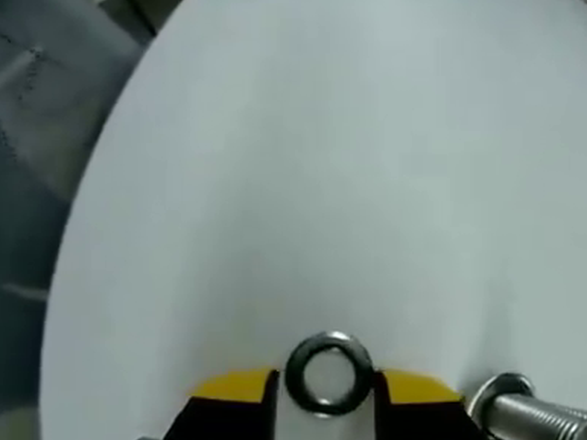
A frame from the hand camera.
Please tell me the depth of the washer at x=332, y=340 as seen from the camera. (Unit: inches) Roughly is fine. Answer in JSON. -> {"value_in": 5}
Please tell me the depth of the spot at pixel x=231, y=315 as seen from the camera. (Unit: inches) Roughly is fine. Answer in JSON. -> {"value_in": 5}
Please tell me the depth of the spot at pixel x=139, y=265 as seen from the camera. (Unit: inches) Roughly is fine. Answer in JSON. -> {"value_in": 5}
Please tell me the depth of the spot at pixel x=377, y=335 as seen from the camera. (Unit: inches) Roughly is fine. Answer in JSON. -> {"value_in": 5}
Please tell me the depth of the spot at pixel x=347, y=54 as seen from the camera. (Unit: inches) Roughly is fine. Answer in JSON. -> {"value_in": 7}
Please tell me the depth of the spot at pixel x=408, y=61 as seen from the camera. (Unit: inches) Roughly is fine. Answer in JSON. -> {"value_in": 7}
